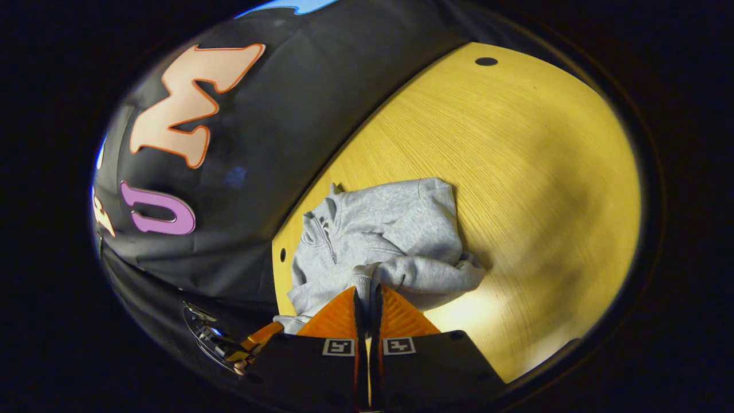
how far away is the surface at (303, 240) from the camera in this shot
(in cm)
44.0 centimeters
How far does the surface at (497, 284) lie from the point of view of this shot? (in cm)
15.6 centimeters
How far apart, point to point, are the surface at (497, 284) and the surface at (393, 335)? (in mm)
161 millimeters
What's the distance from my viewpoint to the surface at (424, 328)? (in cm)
7.5 centimeters
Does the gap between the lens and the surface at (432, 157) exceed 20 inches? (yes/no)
no
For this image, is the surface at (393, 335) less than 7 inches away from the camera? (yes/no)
yes
